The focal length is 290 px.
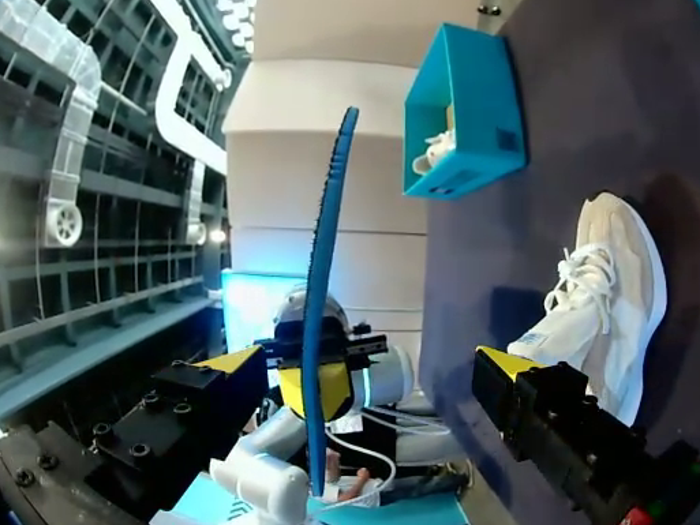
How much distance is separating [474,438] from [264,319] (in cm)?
152.7

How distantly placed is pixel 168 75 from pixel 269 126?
13.559 ft

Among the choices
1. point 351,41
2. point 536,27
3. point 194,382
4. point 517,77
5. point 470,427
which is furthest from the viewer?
point 351,41

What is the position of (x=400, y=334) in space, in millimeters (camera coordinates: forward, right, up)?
(2210, 395, -578)

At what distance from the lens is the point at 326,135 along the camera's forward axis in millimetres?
1654

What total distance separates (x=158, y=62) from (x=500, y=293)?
5.841m

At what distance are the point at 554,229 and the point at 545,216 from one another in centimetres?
3.2

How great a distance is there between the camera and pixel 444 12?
1481 millimetres

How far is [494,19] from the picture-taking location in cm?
137.3

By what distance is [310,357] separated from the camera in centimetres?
12.3

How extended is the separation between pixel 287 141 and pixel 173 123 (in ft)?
14.604

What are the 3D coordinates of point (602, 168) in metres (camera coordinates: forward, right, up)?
(0.237, 0.310, 0.113)

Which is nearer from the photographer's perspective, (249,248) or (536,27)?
(536,27)

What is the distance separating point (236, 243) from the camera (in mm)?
2037

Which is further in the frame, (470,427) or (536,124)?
(470,427)

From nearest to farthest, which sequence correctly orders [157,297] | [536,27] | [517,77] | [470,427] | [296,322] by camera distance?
1. [296,322]
2. [536,27]
3. [517,77]
4. [470,427]
5. [157,297]

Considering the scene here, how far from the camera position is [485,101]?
1.299 ft

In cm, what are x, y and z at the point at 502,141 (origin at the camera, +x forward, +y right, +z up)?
(40.1, 25.4, 20.2)

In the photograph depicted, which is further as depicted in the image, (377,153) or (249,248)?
(249,248)

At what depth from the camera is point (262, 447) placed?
0.472 m

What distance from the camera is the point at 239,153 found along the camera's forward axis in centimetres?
171.1

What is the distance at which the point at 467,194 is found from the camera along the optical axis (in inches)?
25.93

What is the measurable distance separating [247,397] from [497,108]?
52.7 centimetres
